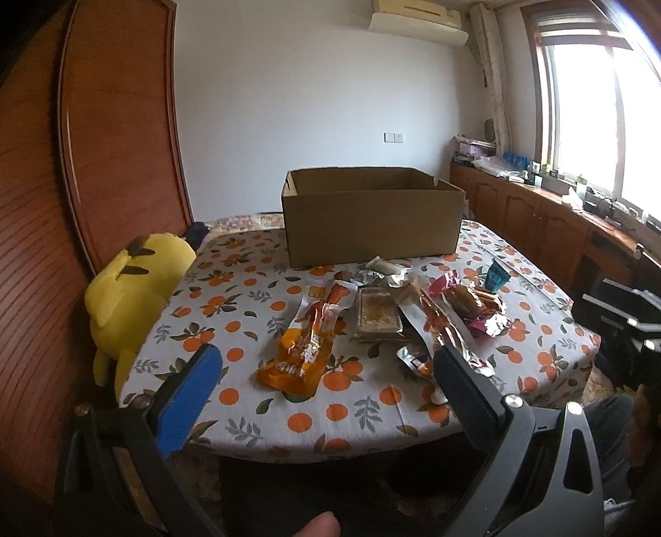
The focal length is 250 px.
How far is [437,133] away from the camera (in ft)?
6.285

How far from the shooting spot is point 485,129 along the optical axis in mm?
1845

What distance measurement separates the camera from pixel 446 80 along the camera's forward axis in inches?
64.18

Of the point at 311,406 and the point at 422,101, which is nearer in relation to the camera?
the point at 311,406

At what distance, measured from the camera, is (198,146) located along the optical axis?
1.793 meters

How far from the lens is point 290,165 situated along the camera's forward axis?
200.1cm

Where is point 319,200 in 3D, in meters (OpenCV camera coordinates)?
(-0.013, -0.106, 0.354)

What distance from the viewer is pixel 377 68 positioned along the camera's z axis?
5.198 ft

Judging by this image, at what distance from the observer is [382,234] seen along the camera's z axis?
398 mm

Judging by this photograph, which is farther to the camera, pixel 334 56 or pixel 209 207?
pixel 209 207

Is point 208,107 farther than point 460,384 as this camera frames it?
Yes

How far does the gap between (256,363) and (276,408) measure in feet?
0.199

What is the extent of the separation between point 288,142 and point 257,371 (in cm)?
205.5

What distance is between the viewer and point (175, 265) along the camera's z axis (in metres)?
0.572

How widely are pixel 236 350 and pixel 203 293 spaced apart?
5.66 inches

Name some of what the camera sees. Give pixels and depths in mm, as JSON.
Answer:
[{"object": "table", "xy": [248, 417], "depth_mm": 195}, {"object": "orange snack packet", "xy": [308, 343], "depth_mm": 248}, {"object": "cardboard box", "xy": [372, 223], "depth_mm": 385}, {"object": "yellow plush toy", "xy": [136, 297], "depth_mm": 466}]

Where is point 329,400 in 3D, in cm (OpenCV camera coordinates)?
(0.1, 11.7, 21.3)

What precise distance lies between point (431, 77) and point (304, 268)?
233.3cm
